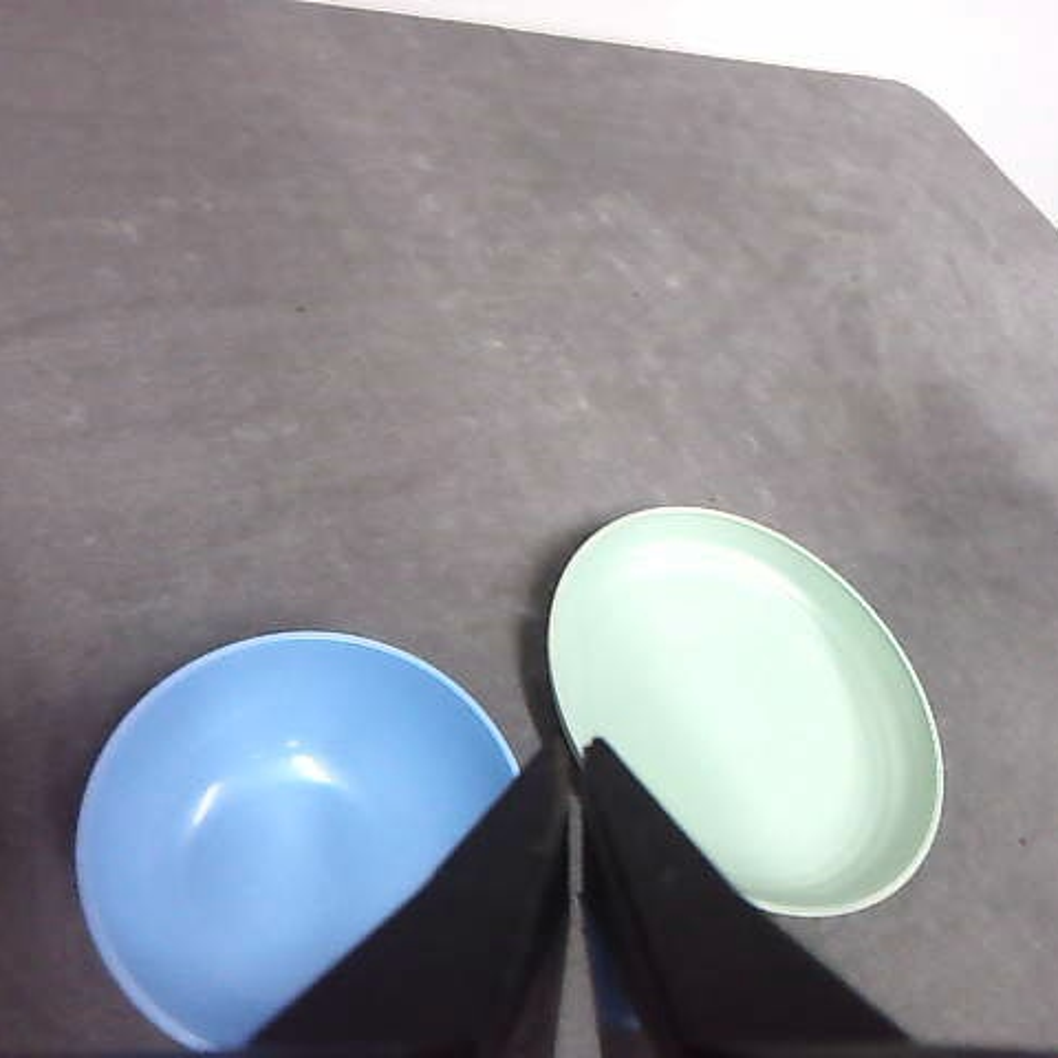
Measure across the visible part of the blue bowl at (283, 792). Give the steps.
True size ≈ 13.3 cm
Opposite edges: (101, 951), (425, 666)
Size in the image = √((425 - 101)² + (951 - 666)²) = 432 px
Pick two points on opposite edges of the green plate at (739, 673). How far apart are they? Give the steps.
True size ≈ 19.9 cm
Opposite edges: (578, 549), (926, 852)
Size in the image = √((926 - 578)² + (852 - 549)²) = 461 px
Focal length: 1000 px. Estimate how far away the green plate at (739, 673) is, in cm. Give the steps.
Distance = focal length · true size / size in the image = 1000 · 19.9 / 461 = 43.2 cm
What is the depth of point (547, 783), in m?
0.108
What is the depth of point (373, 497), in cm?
45.8
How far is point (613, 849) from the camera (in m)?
0.093
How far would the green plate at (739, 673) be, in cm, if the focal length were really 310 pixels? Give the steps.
Distance = focal length · true size / size in the image = 310 · 19.9 / 461 = 13.4 cm
